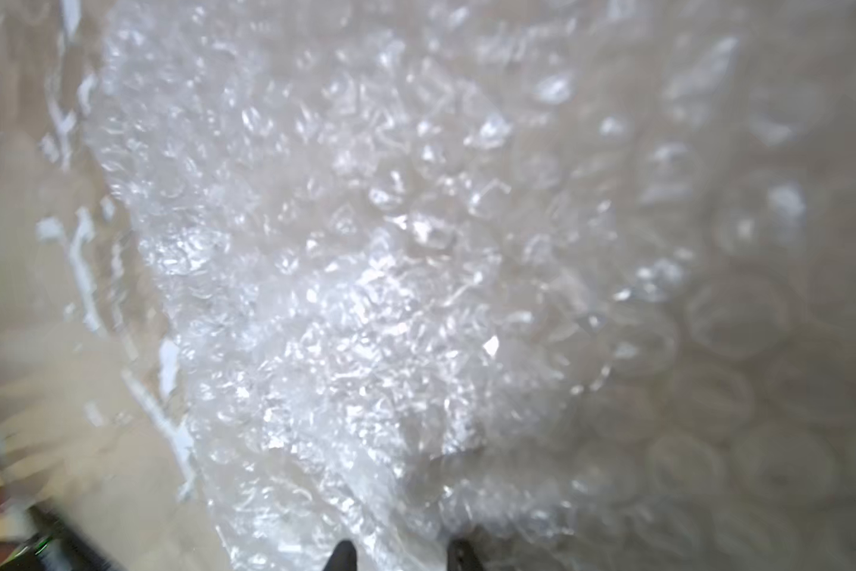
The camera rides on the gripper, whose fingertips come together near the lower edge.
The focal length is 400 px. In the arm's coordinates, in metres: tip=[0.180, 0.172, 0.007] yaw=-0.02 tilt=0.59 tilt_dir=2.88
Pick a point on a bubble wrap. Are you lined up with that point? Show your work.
Bubble wrap: pixel (559, 241)
Where the gripper would land: (412, 554)
Gap right in the image ≈ 0.025 m
Gap up in the image ≈ 0.072 m
Image right, in the arm's axes = (cos(yaw), sin(yaw)) = (cos(-0.02), sin(-0.02)) = (1.000, -0.020)
Image up, in the arm's axes = (-sin(yaw), cos(yaw)) = (0.020, 1.000)
Move = gap right × image right + gap up × image up = 0.025 × (1.000, -0.020) + 0.072 × (0.020, 1.000) = (0.026, 0.071) m
Goal = tip + move = (0.180, 0.172) + (0.026, 0.071) = (0.206, 0.243) m
Distance to move = √(0.026² + 0.071²) = 0.076 m
Lined up (within 0.02 m)? 0.076 ≥ 0.02, so no
